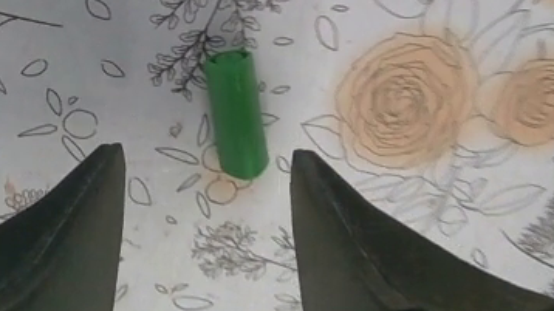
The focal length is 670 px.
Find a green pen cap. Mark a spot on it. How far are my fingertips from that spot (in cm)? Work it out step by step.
Where the fingertips would meet: pixel (211, 162), depth ≈ 14.9 cm
Green pen cap: pixel (235, 113), depth ≈ 16.1 cm
Ahead = object depth − fingertip depth = 16.1 − 14.9 = 1.2 cm
Right of the fingertips ≈ 0.6 cm
Down from the fingertips ≈ -1.0 cm
Straight-line distance = √(ahead² + right² + down²) = √(1.2² + 0.6² + (-1.0)²) = 1.7 cm
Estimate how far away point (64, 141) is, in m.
0.164
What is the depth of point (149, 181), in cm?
17.1
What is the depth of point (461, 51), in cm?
17.5
